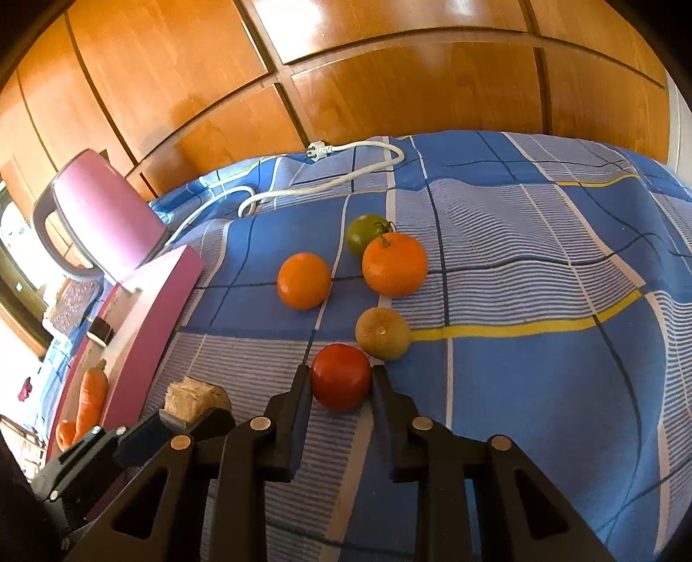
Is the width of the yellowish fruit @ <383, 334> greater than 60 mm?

no

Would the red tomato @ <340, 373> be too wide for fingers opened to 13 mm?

yes

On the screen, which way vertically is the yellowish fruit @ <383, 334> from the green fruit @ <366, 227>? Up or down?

down

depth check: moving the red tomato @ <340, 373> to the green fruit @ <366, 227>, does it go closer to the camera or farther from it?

farther

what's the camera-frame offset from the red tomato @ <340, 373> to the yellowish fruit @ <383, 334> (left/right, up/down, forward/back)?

20 mm right, 15 mm up, 12 mm forward

